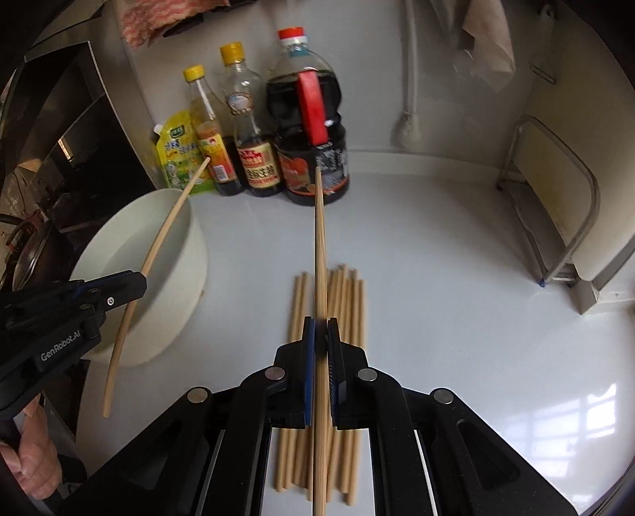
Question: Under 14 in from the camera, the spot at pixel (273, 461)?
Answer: Yes

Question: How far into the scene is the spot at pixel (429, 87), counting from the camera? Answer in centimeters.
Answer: 25.7 cm from the camera.

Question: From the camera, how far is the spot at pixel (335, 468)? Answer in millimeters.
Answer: 164 mm from the camera.

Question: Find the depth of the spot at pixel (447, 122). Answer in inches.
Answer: Looks like 11.7 in.

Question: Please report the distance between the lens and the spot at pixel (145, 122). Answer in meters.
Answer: Maybe 0.326 m.

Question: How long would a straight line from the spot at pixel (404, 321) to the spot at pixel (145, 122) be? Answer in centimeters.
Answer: It's about 56.6 cm.

